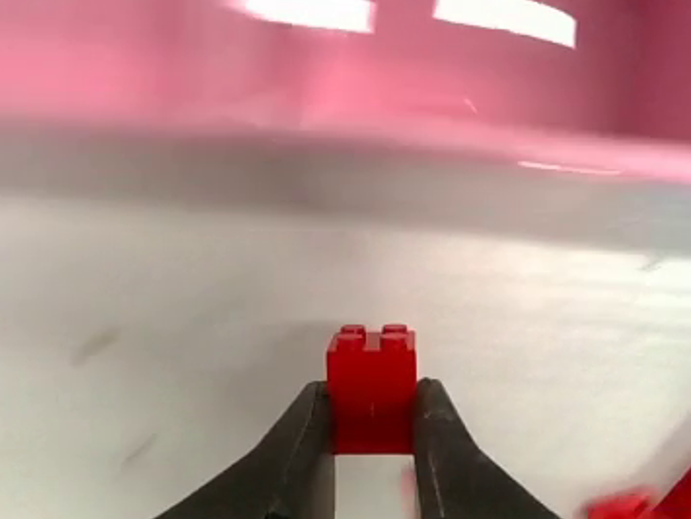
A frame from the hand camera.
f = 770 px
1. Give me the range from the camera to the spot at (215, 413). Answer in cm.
~18.5cm
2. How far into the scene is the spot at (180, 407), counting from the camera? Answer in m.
~0.186m
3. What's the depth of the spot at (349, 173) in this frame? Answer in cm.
~17.6cm
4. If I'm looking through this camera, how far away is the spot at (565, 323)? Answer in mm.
~176mm
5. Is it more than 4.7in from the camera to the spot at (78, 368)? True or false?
True
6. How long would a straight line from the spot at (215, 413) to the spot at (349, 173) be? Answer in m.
~0.065m
